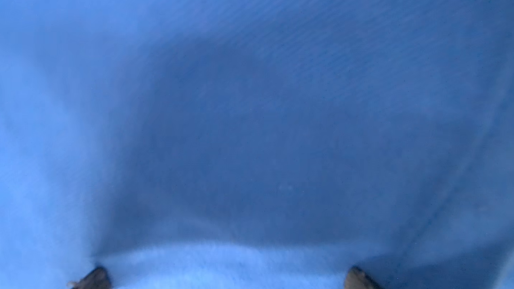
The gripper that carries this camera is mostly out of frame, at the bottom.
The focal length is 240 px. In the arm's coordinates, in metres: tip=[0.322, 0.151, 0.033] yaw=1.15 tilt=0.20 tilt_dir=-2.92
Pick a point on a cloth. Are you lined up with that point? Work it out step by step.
Cloth: pixel (129, 77)
Where the gripper would land: (229, 264)
Gap right in the image ≈ -0.031 m
Gap up in the image ≈ 0.073 m
Image right, in the arm's axes = (cos(yaw), sin(yaw)) = (cos(1.15), sin(1.15)) = (0.408, 0.913)
Image up, in the arm's axes = (-sin(yaw), cos(yaw)) = (-0.913, 0.408)
Move = gap right × image right + gap up × image up = -0.031 × (0.408, 0.913) + 0.073 × (-0.913, 0.408) = (-0.079, 0.001) m
Goal = tip + move = (0.322, 0.151) + (-0.079, 0.001) = (0.243, 0.152) m
Length of the move = √((-0.079)² + 0.001²) = 0.079 m
Lined up (within 0.02 m)? 0.079 ≥ 0.02, so no
